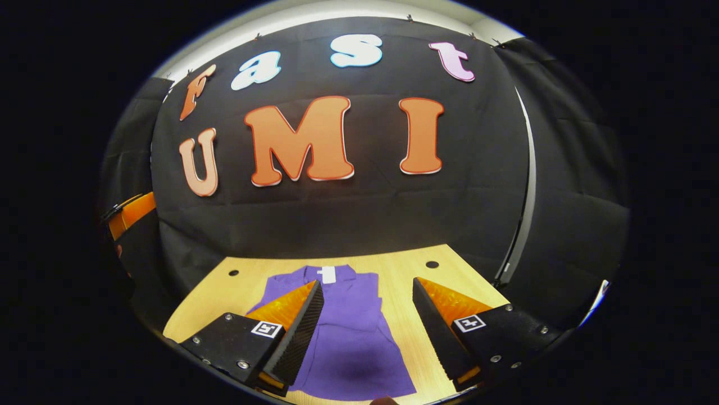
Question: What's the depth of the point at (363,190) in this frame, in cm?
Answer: Its depth is about 59.9 centimeters.

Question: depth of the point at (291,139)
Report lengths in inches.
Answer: 19.1 inches.

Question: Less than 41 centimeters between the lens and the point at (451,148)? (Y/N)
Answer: N

